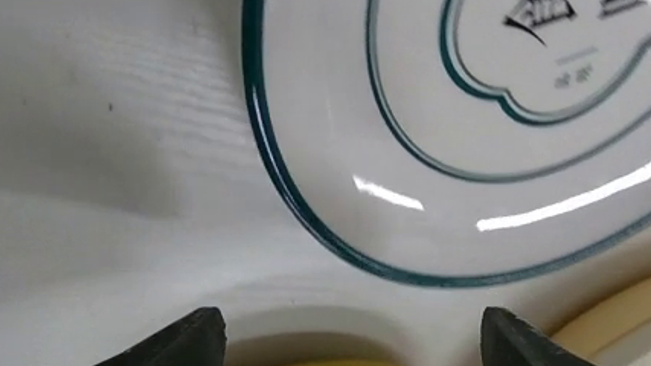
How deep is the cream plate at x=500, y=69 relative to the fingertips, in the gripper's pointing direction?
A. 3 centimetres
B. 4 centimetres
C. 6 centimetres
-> C
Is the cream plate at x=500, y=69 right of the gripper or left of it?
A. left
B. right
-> B
